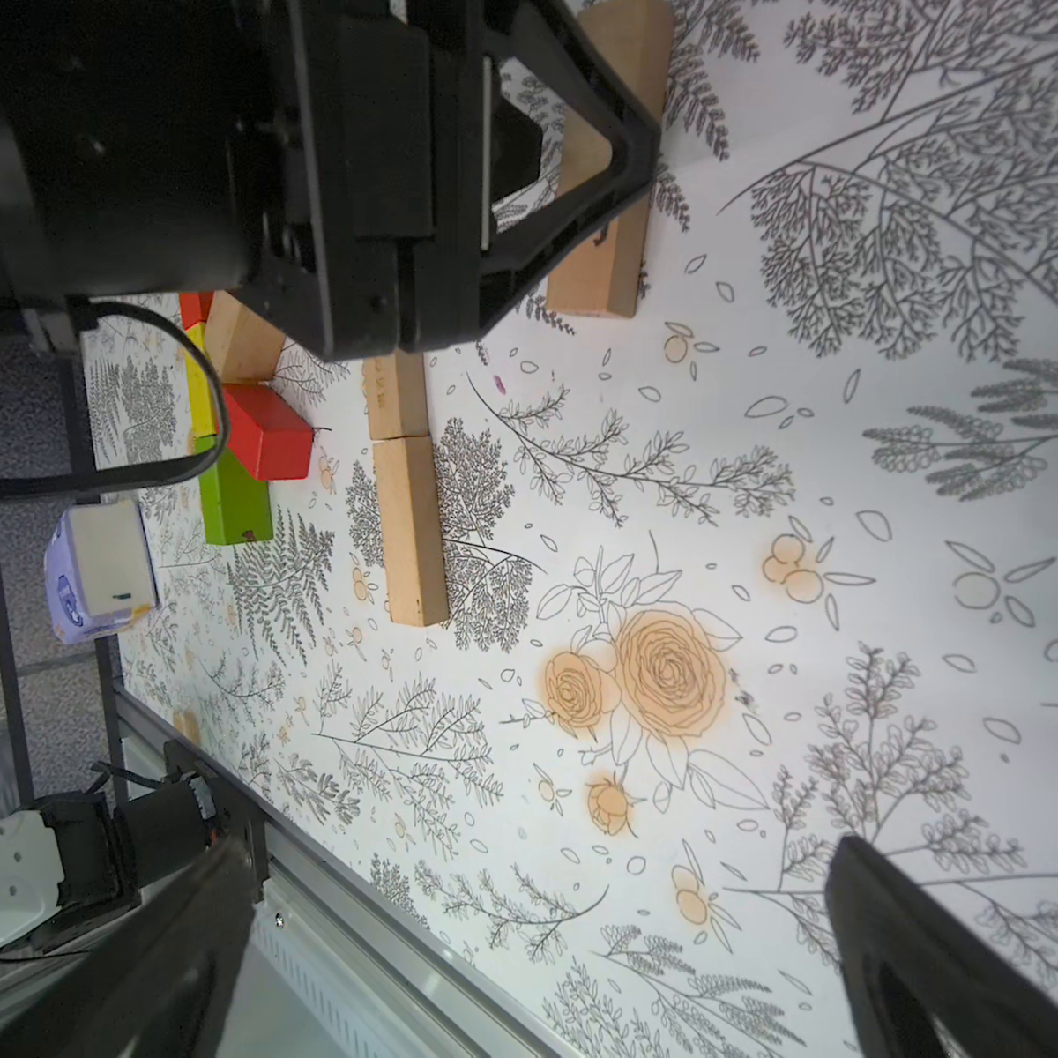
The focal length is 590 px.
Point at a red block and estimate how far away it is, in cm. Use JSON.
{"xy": [271, 438], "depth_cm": 30.7}
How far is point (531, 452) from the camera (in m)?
0.216
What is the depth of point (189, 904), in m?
0.080
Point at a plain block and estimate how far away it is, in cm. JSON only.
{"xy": [407, 490], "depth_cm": 24.7}
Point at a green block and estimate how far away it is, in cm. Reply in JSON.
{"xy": [231, 494], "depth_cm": 35.1}
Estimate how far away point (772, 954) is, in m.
0.175
